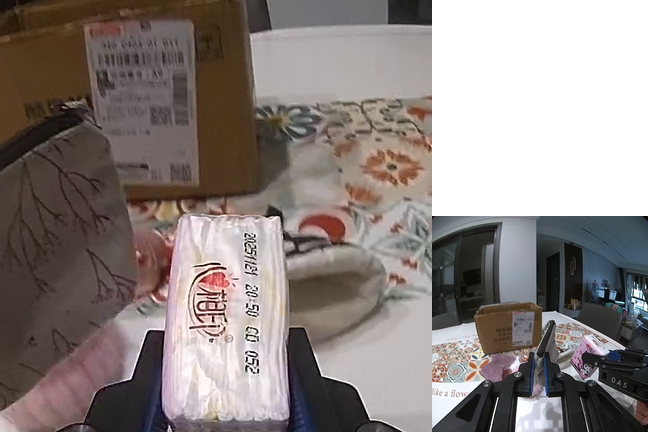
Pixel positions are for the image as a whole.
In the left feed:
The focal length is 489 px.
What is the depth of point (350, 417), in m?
0.084
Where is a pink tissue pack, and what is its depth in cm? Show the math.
Location: (227, 335)
Edges: (164, 352), (287, 352)
Apparent size = 287 − 164 = 123 px
Real size ≈ 2.4 cm
Distance from the camera = focal length × real size ÷ apparent size = 489 × 2.4 ÷ 123 = 9.5 cm
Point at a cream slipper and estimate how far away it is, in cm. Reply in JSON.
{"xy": [336, 296], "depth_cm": 25.7}
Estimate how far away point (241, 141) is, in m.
0.347
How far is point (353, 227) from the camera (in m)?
0.332
